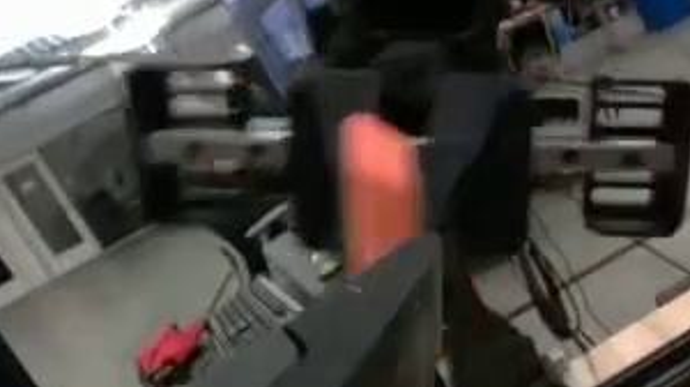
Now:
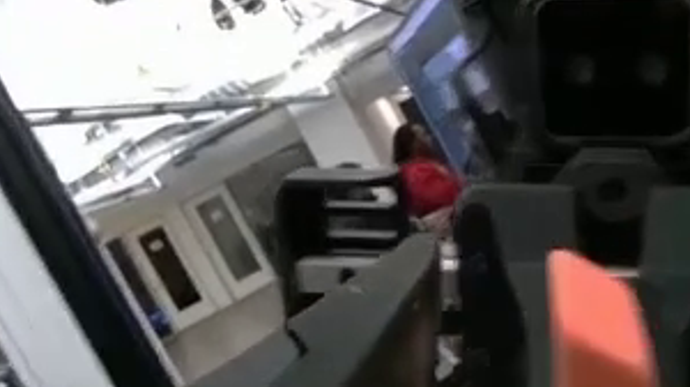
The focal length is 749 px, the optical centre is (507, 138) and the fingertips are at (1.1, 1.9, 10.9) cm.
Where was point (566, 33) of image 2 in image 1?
out of view
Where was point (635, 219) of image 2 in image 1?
[430, 99]
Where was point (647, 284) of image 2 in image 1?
[434, 148]
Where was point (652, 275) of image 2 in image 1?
[439, 142]
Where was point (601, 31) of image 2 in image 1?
out of view
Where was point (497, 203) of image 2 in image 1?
[319, 84]
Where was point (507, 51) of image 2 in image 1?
out of view
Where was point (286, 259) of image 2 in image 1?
[135, 138]
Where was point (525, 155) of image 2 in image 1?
[345, 47]
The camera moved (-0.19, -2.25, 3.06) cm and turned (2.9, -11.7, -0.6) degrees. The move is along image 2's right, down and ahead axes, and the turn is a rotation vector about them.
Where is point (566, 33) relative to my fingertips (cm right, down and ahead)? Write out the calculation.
In image 1: out of view, so can't triangulate
Depth by eye ≈ 19.8 cm
Right of the camera = (x - centre x) × depth / focal length = (566 - 507) × 19.8 / 749 = 1.6 cm
Down from the camera = (y - centre y) × depth / focal length = (33 - 138) × 19.8 / 749 = -2.8 cm
From the fingertips = (right, down, depth) - fingertips = (1.6, -2.8, 19.8) - (1.1, 1.9, 10.9) = (0.5, -4.7, 8.9) cm
Would the fingertips close on that exact spot? no
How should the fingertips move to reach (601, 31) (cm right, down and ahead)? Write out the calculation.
In image 1: out of view, so can't triangulate
Depth by eye ≈ 19.6 cm
Right of the camera = (x - centre x) × depth / focal length = (601 - 507) × 19.6 / 749 = 2.5 cm
Down from the camera = (y - centre y) × depth / focal length = (31 - 138) × 19.6 / 749 = -2.8 cm
From the fingertips = (right, down, depth) - fingertips = (2.5, -2.8, 19.6) - (1.1, 1.9, 10.9) = (1.4, -4.7, 8.7) cm
Would the fingertips close on that exact spot? no
